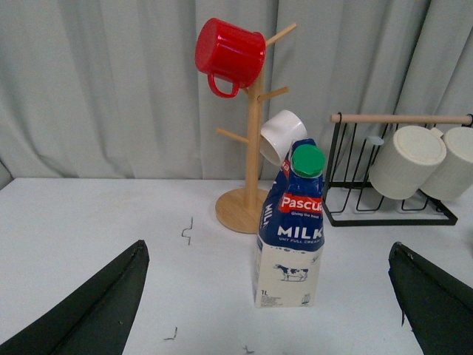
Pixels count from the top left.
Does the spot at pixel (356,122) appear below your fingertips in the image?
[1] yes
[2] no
2
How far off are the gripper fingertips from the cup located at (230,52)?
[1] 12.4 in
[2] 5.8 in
1
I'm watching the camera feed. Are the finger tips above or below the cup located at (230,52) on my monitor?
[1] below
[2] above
1
